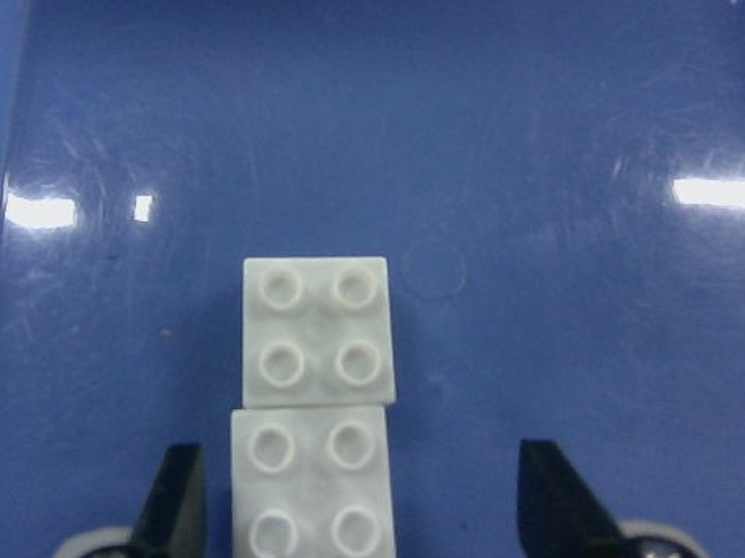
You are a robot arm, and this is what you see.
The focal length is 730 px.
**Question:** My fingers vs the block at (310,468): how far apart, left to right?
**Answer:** Around 1.1 centimeters to the left.

